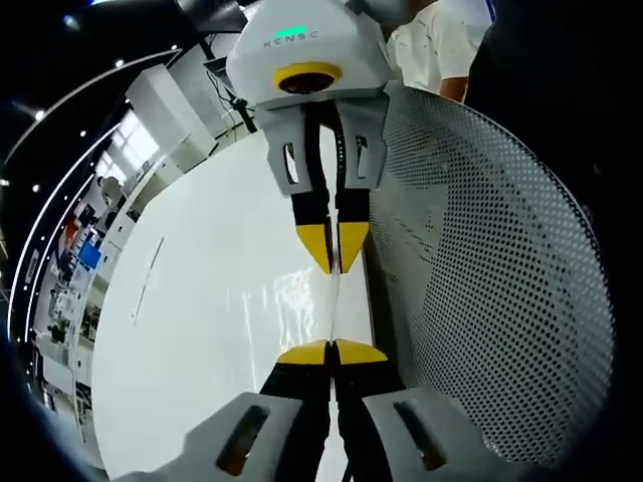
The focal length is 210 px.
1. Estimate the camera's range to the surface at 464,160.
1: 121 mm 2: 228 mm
1: 121 mm
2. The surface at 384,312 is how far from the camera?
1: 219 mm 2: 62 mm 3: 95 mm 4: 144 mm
1: 219 mm
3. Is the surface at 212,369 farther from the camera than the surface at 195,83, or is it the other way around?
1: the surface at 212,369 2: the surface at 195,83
2: the surface at 195,83
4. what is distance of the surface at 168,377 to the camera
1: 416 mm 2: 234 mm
2: 234 mm
